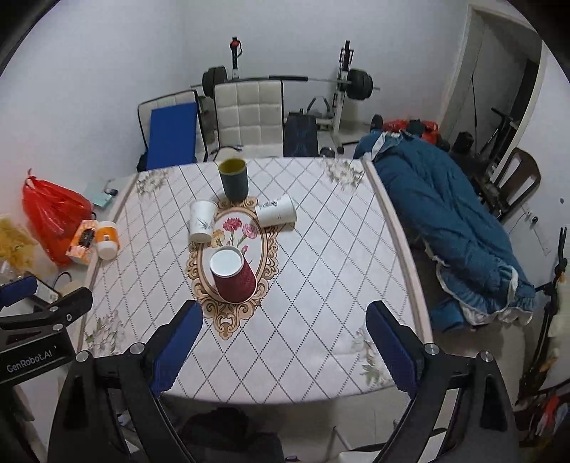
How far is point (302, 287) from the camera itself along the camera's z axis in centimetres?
48.0

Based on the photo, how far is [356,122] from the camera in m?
2.173

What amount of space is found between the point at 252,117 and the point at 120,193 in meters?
0.779

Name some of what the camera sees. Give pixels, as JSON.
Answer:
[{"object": "red cup", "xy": [233, 274]}]

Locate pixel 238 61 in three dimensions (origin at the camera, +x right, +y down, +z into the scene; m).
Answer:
(-0.422, -1.670, 1.493)

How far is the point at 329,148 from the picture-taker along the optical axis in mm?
1926

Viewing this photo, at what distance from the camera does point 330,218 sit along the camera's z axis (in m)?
0.588

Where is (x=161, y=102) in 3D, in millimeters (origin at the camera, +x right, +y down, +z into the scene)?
(-669, -764, 883)

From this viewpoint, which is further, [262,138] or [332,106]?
[332,106]

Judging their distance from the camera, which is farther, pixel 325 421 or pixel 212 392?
pixel 325 421

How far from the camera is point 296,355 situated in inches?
15.69

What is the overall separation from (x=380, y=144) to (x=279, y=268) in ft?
4.787

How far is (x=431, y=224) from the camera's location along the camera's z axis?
3.488 feet

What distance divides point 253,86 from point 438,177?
134.1 cm

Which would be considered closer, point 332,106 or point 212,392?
point 212,392

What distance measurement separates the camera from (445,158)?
133.5 cm

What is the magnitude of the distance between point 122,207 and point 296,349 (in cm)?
69.7

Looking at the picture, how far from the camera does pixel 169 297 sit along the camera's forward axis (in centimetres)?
45.0
